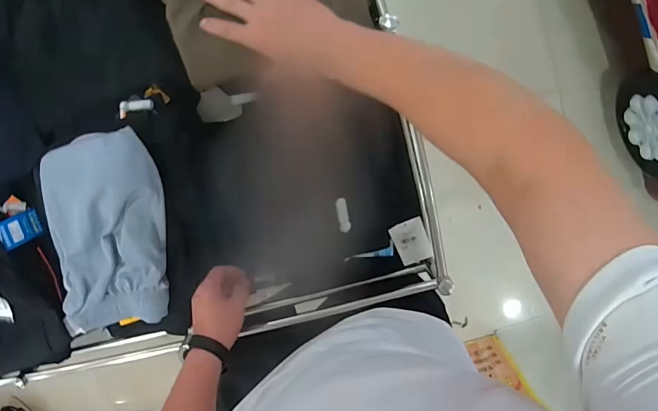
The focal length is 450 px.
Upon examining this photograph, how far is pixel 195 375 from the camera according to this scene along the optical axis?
460 mm

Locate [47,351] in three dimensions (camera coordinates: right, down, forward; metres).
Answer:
(-0.479, 0.237, 0.624)

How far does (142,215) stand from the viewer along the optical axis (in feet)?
1.869

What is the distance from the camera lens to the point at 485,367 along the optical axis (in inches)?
55.01

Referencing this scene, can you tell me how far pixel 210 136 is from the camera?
63.4 centimetres

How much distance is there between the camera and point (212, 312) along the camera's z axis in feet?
1.757

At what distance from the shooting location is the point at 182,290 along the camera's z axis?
639mm

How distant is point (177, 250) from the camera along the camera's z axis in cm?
60.7

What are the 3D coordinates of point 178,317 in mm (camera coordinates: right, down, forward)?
(-224, 166, 629)

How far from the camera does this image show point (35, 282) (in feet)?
1.995

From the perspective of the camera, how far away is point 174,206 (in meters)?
0.585

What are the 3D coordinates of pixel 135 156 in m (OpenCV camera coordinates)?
(-0.238, -0.067, 0.523)
